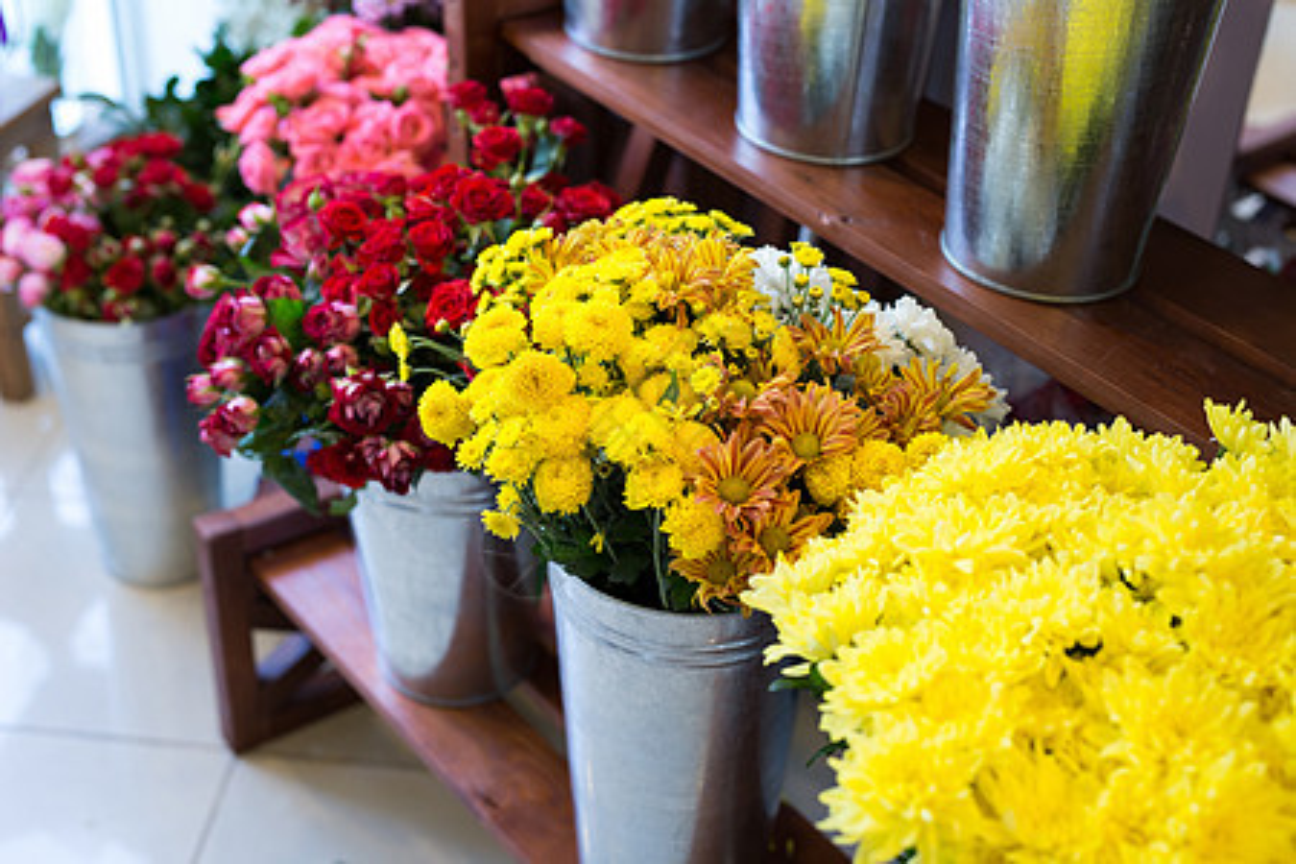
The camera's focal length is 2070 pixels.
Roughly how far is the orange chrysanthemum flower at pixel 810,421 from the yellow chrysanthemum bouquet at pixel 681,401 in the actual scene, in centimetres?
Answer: Roughly 9.3 centimetres.
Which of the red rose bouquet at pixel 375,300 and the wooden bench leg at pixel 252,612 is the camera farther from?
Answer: The wooden bench leg is further.
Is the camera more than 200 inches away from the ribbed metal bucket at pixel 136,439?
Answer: no
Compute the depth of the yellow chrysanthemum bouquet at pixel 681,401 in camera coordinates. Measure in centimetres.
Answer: The depth is 147.1 centimetres.
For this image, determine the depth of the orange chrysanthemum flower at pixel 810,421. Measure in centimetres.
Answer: Roughly 146.1 centimetres from the viewpoint.
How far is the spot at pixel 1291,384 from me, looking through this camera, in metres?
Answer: Looks like 1.520 metres.
